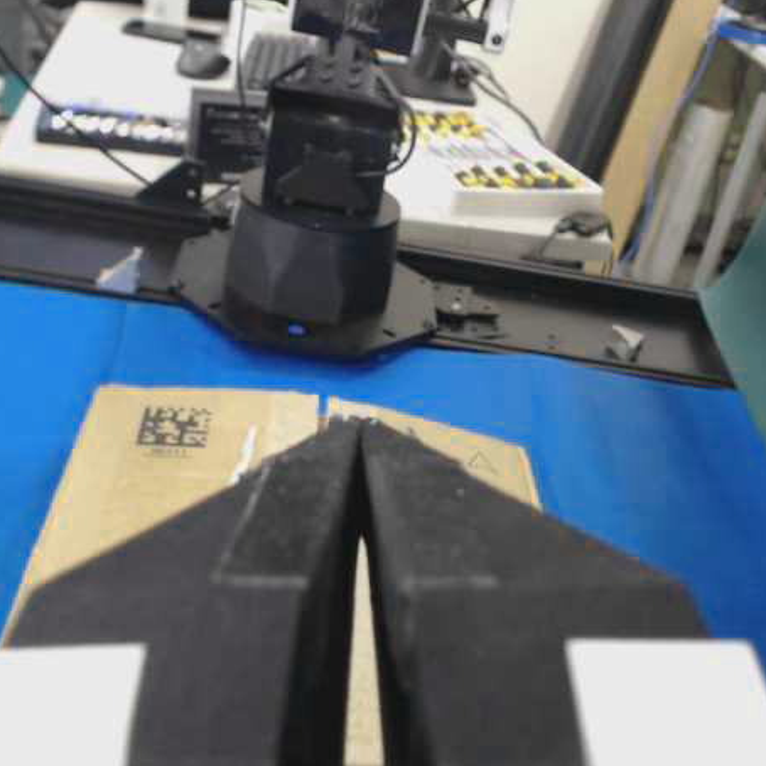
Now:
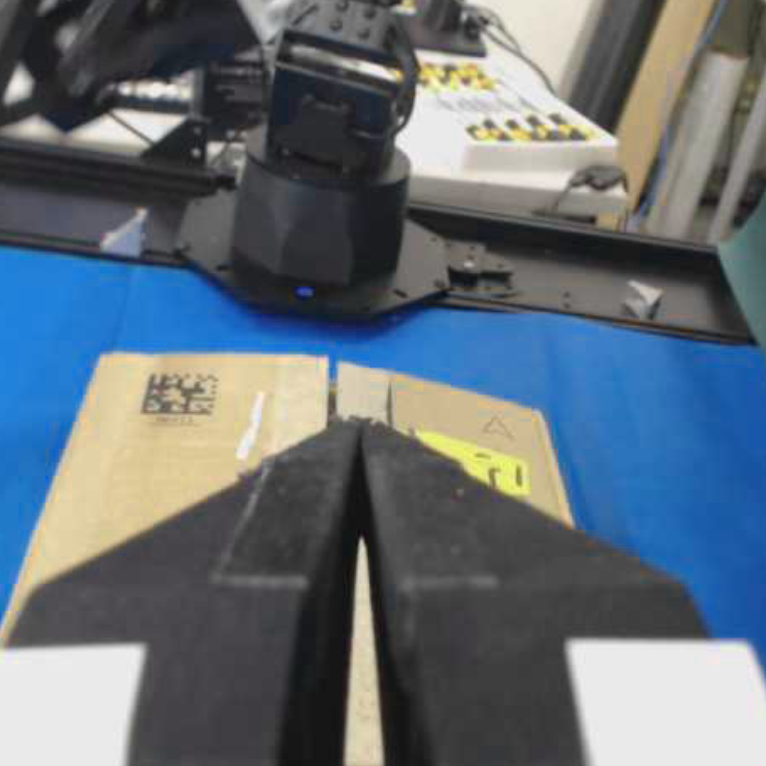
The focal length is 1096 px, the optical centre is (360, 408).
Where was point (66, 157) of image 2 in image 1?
[65, 196]
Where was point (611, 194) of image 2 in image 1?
[596, 241]
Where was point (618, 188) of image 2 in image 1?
[603, 234]
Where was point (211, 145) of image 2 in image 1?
[206, 187]
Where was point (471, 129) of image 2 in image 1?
[460, 175]
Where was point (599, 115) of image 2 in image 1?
[585, 165]
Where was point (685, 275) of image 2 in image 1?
[667, 320]
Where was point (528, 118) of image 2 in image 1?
[516, 166]
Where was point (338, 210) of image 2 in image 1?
[329, 251]
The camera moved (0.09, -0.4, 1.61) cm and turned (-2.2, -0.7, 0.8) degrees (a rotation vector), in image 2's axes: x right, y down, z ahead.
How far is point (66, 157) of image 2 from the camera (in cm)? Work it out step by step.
Match in image 1: (65, 196)
Lens distortion: small
With the camera's turn undone = (65, 196) rotated by (2.2, 0.7, -0.8) degrees = (74, 157)
Shift in x = 74 - 66 = 8 px, too small to triangulate
Depth by eye ≈ 92.3 cm
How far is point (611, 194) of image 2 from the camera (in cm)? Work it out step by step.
Match in image 1: (596, 241)
Lens distortion: small
With the camera's turn undone = (596, 241) rotated by (2.2, 0.7, -0.8) degrees = (609, 194)
Shift in x = 609 - 611 = -2 px, too small to triangulate
Depth by eye ≈ 124.3 cm
